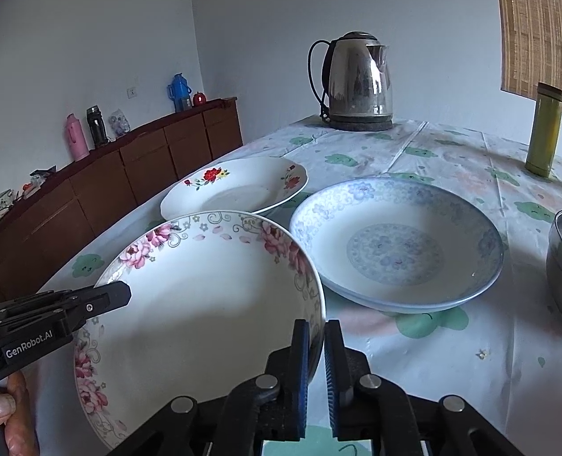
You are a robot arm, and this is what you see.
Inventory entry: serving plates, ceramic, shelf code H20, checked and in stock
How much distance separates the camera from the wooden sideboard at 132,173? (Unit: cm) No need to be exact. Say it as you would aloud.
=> one hundred sixty-nine centimetres
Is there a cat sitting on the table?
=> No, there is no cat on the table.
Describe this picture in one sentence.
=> Patterned plates and a metal kettle are on a table with a printed cloth, with black gripper parts in the foreground and a long brown cabinet along the wall.
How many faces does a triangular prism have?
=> A triangular prism has five faces.
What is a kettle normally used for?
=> It is used to boil water.
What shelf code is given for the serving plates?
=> Shelf code H20
